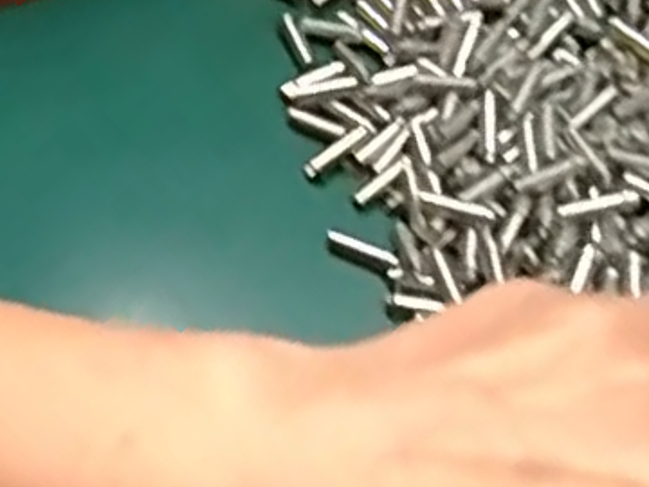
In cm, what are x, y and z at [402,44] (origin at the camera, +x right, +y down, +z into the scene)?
(2.4, -6.2, 33.9)

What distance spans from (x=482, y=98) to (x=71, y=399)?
0.526 ft

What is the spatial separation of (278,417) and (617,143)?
140 mm

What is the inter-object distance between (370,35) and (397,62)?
0.01 metres

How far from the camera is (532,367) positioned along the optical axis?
218 mm

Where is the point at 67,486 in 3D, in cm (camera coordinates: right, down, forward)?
(-4.8, 4.5, 20.9)

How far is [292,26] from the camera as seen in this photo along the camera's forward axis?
1.136 ft

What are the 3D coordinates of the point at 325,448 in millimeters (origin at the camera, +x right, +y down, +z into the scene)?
(0, 38, 210)

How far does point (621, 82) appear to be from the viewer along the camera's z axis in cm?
32.1

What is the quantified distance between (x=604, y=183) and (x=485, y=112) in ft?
0.14

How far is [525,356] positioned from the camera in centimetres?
22.0

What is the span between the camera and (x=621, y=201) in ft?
0.96

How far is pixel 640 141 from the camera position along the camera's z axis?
0.982 feet

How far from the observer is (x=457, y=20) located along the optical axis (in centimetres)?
33.9

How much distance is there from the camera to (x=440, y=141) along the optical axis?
31.3 cm

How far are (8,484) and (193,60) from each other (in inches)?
8.77

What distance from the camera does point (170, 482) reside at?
208mm
